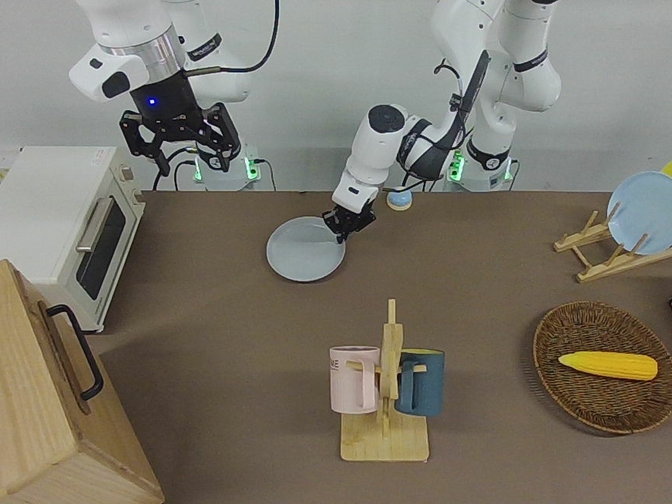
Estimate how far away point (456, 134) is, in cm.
92.4
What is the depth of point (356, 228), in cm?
110.7
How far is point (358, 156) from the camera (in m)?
0.903
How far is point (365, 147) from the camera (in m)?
0.881
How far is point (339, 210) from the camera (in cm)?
103.1
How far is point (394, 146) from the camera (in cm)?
88.2
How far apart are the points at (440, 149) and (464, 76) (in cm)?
13.7
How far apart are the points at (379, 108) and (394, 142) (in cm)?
7.1
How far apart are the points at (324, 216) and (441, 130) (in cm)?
31.1
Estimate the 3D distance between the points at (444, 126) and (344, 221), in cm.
29.7
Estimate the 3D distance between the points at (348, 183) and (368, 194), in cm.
4.6
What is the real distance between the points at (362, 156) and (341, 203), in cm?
10.2
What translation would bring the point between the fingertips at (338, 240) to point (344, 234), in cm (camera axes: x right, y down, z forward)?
1.6, -1.2, -3.1
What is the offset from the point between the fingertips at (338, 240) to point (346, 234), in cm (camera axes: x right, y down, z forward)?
2.0, -1.2, -2.9
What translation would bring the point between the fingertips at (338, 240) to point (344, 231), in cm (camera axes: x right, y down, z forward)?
1.6, -1.9, -3.3
